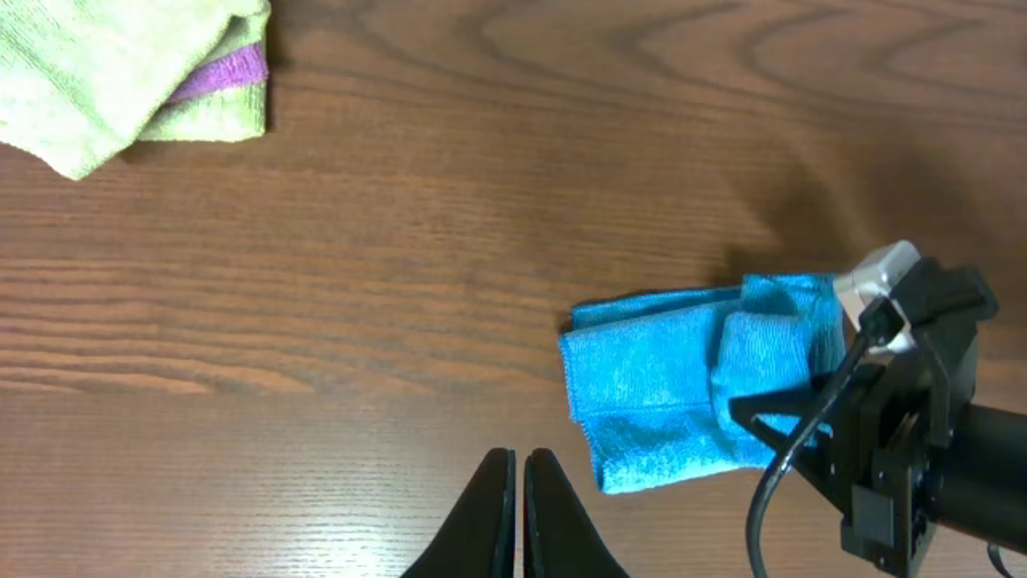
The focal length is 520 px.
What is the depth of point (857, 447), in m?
0.239
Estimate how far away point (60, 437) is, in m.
0.303
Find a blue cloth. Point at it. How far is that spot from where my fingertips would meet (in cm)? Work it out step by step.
Where the fingertips would meet: at (512, 474), depth ~ 9.5 cm
Blue cloth: at (668, 352), depth ~ 32.9 cm
Forward = object depth - fingertip depth = 32.9 - 9.5 = 23.4 cm
Right of the fingertips ~ 9.6 cm
Down from the fingertips ~ 0.6 cm
Straight-line distance = sqrt(forward**2 + right**2 + down**2) = sqrt(23.4**2 + 9.6**2 + 0.6**2) = 25.3 cm
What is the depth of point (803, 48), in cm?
39.3
